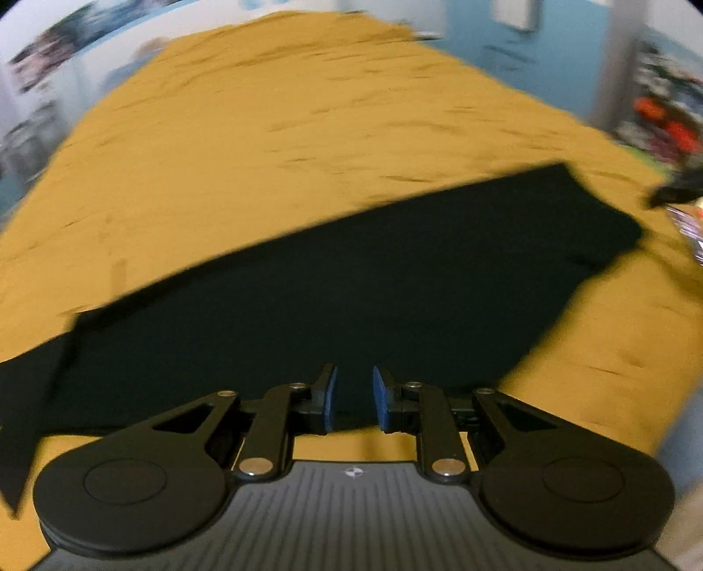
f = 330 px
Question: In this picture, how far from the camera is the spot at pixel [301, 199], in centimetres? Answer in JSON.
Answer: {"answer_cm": 39.1}

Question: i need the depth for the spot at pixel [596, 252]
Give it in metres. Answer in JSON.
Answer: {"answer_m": 0.261}

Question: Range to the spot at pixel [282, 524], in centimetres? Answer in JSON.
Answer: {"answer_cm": 4.5}

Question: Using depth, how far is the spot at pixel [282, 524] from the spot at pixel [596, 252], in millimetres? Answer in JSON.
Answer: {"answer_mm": 350}

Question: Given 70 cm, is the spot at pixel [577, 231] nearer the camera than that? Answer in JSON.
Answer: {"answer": true}

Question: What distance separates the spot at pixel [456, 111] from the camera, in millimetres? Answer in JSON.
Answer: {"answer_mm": 518}

